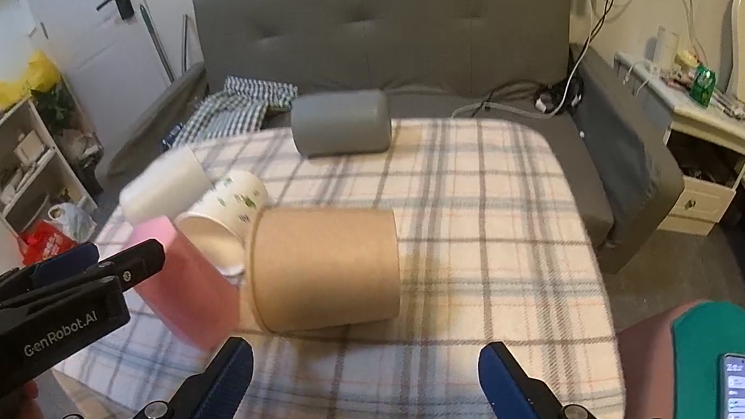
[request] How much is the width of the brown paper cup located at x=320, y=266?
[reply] 87 mm
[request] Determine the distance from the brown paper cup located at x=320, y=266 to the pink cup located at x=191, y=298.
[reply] 98 mm
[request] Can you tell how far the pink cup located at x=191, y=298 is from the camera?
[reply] 203 mm
